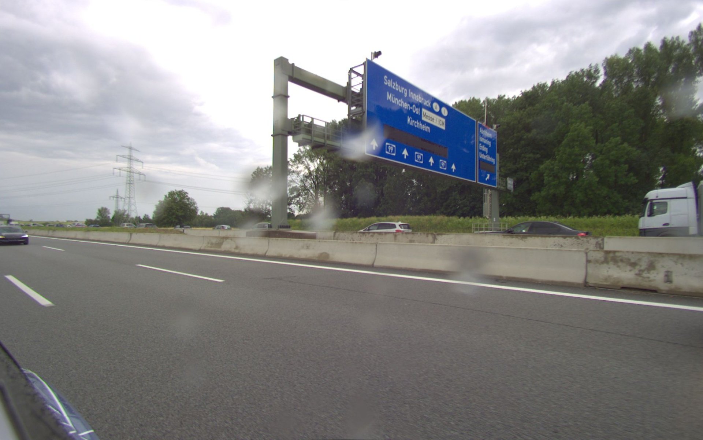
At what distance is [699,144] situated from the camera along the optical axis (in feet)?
209

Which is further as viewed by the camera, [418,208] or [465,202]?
[418,208]

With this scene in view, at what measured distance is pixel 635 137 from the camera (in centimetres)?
5772

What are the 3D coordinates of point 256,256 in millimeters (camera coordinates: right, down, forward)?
(-3975, 1649, 16270)

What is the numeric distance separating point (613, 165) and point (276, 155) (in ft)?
193

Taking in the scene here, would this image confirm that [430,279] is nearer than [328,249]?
Yes

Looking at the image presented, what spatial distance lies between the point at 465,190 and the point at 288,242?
69.1 m

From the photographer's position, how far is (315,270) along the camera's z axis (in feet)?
38.6

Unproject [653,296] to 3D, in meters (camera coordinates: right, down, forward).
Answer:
(3.67, 0.90, 4.37)

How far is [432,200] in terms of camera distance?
78678 mm

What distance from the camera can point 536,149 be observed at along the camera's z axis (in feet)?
224

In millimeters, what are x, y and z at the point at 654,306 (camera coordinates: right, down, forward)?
(3688, 1021, 4368)

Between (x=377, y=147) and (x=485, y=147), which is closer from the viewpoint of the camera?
(x=377, y=147)

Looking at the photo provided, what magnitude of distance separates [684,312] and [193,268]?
40.1ft

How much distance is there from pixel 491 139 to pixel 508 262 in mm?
30527

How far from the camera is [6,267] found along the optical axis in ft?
43.8

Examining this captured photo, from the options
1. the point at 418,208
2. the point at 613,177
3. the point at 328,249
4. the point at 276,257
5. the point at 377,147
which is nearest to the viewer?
the point at 328,249

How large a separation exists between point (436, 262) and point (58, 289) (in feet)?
31.7

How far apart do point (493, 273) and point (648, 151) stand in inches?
2718

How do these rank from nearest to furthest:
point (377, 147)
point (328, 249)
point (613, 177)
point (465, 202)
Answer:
point (328, 249), point (377, 147), point (613, 177), point (465, 202)

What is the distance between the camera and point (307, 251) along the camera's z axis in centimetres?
1452

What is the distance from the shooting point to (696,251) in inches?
163

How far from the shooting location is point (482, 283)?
9292 mm
